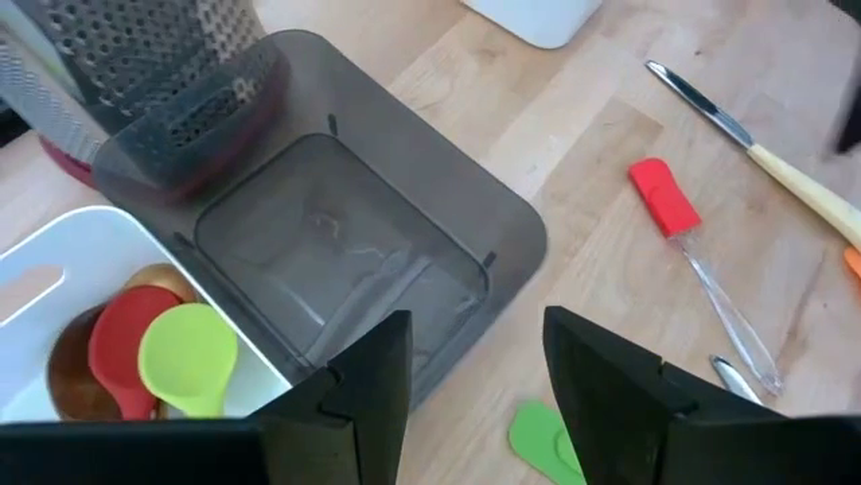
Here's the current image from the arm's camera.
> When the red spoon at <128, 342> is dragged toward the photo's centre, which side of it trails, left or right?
Left.
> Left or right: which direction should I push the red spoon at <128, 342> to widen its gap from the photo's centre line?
Left.
